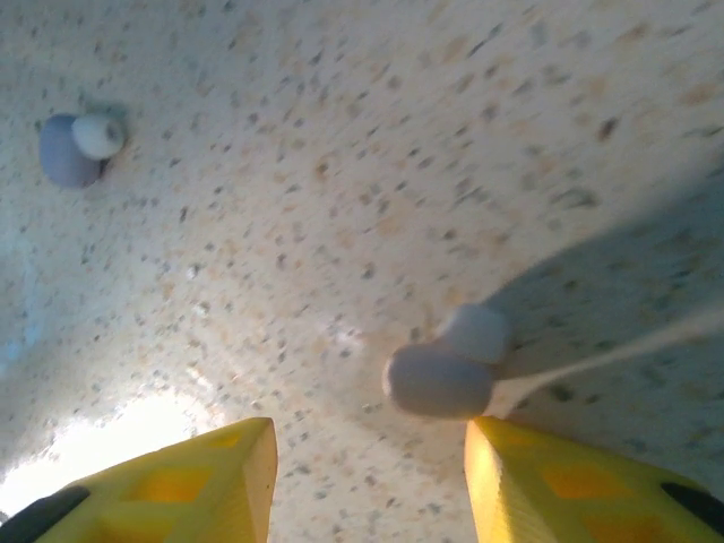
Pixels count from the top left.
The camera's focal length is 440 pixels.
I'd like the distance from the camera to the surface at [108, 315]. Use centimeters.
about 14.8cm

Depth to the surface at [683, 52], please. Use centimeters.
about 6.7cm

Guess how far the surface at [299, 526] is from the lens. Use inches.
about 4.9in

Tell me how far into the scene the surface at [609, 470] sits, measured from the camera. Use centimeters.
about 6.8cm

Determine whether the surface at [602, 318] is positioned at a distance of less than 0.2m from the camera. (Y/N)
Y

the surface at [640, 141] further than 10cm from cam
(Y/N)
N

